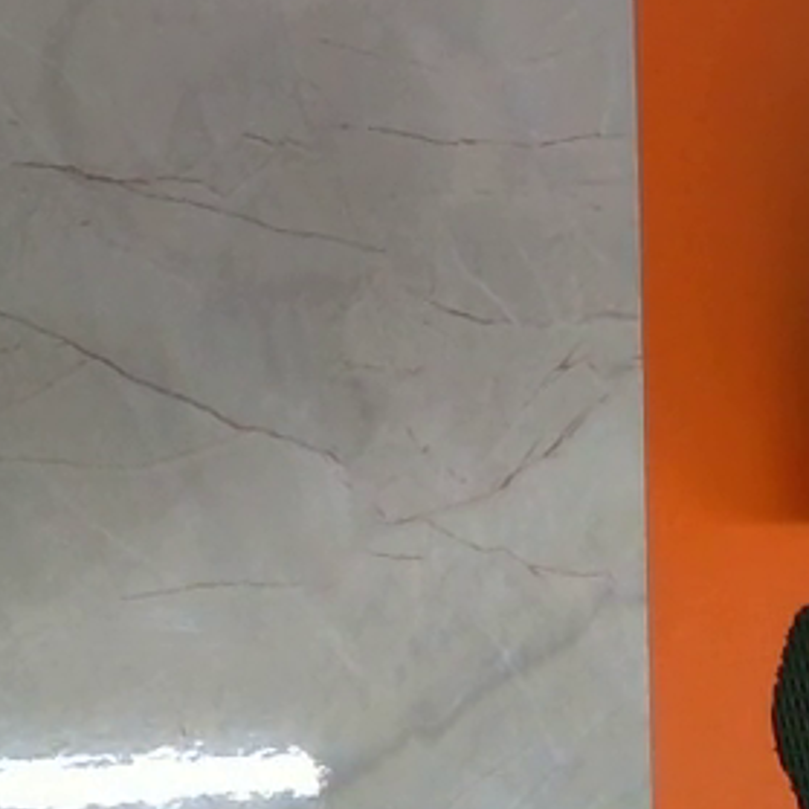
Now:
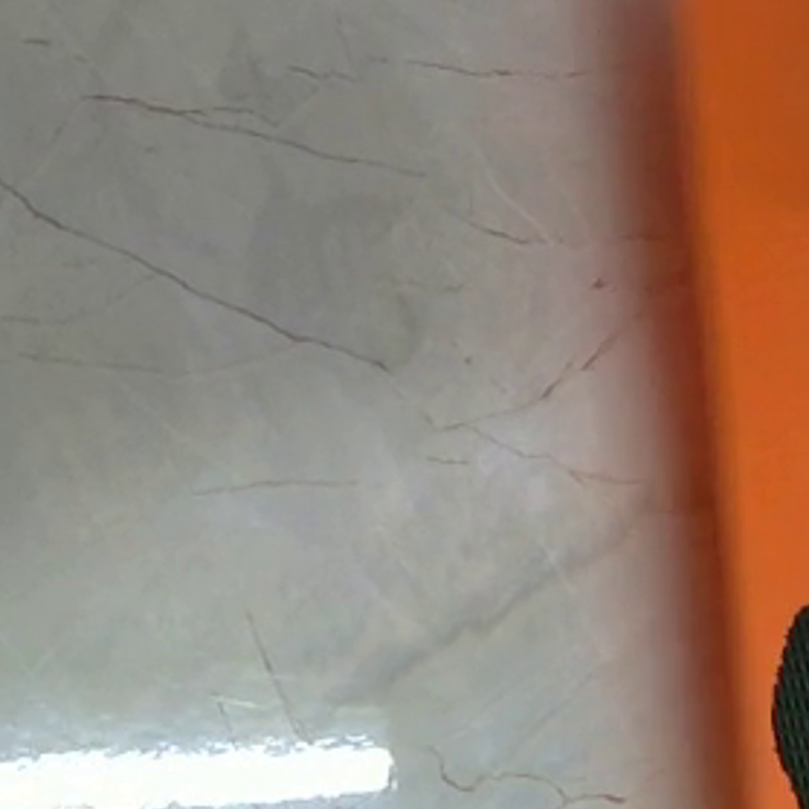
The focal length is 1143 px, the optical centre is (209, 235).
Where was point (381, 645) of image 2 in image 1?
[323, 755]
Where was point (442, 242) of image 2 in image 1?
[400, 322]
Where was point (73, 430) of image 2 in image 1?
out of view
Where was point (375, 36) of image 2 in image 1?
[335, 100]
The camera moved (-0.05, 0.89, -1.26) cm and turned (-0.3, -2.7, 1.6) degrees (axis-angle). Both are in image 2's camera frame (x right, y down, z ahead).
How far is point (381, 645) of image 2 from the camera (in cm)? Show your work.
Same point in image 1: (323, 755)
Lens distortion: small
Corrected for the turn = (323, 755) rotated by (0.3, 2.7, -1.6) degrees = (392, 747)
Parallax in y = 747 − 645 = 102 px
Pixels from centre = 747 − 235 = 512 px
Depth = (focal length × move down − pixels from centre × move ahead) ÷ parallax = (1143 × 0.89 − 512 × (-1.26)) ÷ 102 = (1017.27 − (-645.12)) ÷ 102 = 1662.39 ÷ 102 = 16.3 cm
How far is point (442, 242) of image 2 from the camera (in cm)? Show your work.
Same point in image 1: (400, 322)
Lens distortion: small
Corrected for the turn = (400, 322) rotated by (0.3, 2.7, -1.6) degrees = (458, 311)
Parallax in y = 311 − 242 = 69 px
Pixels from centre = 311 − 235 = 76 px
Depth = (focal length × move down − pixels from centre × move ahead) ÷ parallax = (1143 × 0.89 − 76 × (-1.26)) ÷ 69 = (1017.27 − (-95.76)) ÷ 69 = 1113.03 ÷ 69 = 16.1 cm
